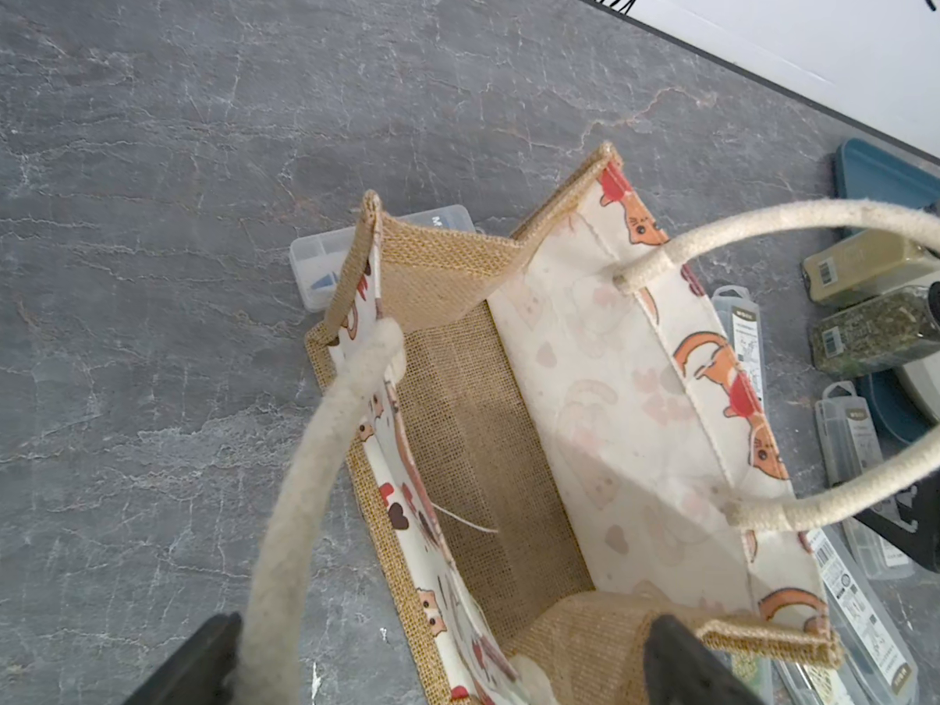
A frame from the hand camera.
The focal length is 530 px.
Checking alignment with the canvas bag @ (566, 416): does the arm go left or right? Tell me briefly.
Looks like right.
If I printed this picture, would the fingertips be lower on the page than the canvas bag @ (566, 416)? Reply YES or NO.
YES.
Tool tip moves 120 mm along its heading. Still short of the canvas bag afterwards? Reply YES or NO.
YES
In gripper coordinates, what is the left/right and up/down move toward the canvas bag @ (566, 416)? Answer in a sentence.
You'd move 74 mm right and 97 mm down.
